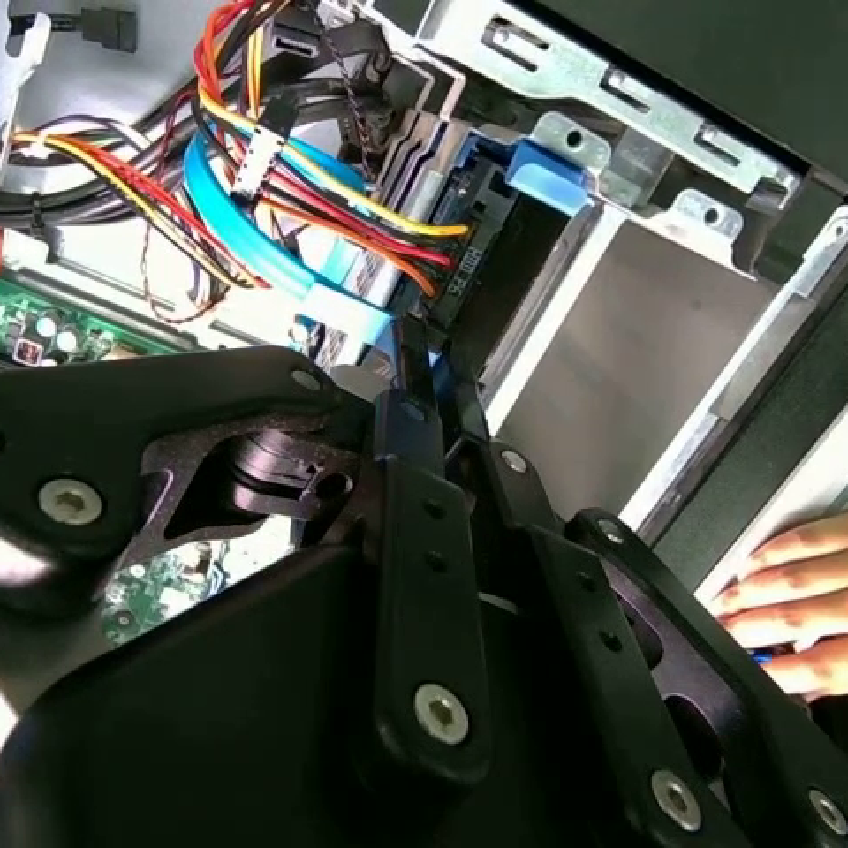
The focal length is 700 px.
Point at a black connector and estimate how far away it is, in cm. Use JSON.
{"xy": [112, 27], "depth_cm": 26.2}
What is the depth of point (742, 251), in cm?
15.2
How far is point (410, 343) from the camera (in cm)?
14.7
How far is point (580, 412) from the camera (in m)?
0.263
